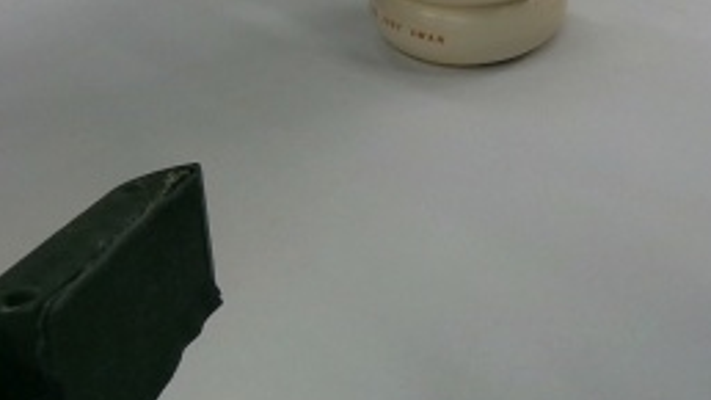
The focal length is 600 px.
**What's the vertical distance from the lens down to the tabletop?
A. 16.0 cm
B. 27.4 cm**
A

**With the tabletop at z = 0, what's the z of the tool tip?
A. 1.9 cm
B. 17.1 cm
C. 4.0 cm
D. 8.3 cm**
D

